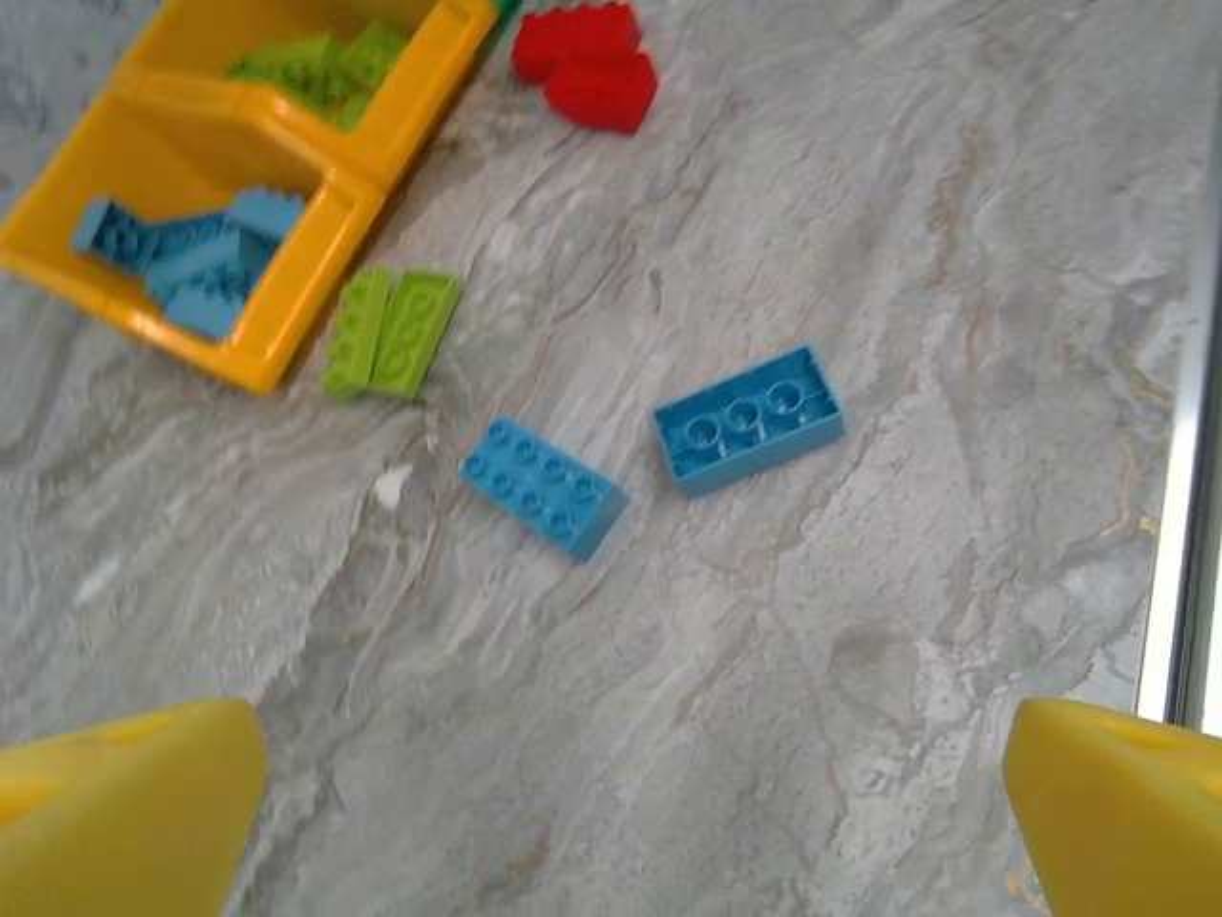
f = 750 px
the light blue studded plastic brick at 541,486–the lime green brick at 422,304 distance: 12.9 cm.
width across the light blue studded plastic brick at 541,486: 3.1 cm.
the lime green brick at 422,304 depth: 36.6 cm.
